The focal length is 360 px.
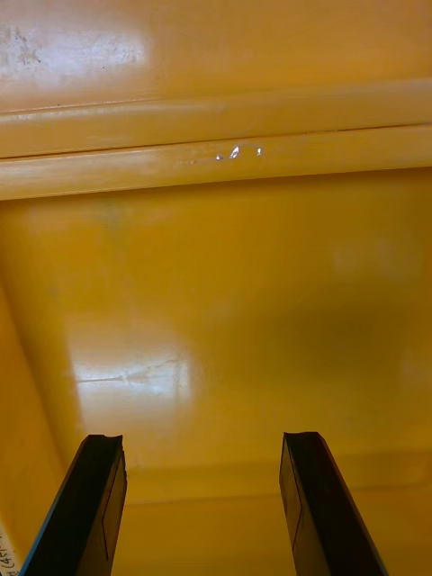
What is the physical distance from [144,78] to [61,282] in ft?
0.418

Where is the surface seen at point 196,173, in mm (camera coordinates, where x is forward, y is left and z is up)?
(135, 4, 40)

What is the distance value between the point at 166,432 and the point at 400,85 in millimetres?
257

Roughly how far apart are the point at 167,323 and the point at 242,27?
0.558 ft

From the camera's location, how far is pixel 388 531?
26.9 centimetres

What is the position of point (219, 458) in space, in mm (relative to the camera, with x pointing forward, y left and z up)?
(280, -9, -143)

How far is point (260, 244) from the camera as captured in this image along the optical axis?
213 millimetres

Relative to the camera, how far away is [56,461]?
27.6cm

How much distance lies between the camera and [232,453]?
10.96 inches

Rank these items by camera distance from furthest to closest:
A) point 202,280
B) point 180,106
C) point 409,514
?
point 409,514 > point 202,280 > point 180,106

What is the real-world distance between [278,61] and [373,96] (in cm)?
7.3

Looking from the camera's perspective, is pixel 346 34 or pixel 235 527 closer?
pixel 346 34

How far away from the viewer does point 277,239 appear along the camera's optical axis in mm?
212

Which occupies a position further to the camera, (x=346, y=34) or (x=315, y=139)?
(x=346, y=34)

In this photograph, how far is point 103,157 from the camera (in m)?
0.132

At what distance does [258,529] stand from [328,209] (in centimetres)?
25.2

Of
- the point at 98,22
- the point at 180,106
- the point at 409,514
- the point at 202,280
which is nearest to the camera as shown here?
the point at 180,106

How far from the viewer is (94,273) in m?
0.220

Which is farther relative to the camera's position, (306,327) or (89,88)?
(306,327)

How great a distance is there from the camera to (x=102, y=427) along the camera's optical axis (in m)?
0.268

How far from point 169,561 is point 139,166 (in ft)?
0.948

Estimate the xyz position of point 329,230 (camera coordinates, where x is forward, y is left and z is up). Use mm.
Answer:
(210, -73, 29)

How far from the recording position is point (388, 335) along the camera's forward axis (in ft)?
0.778
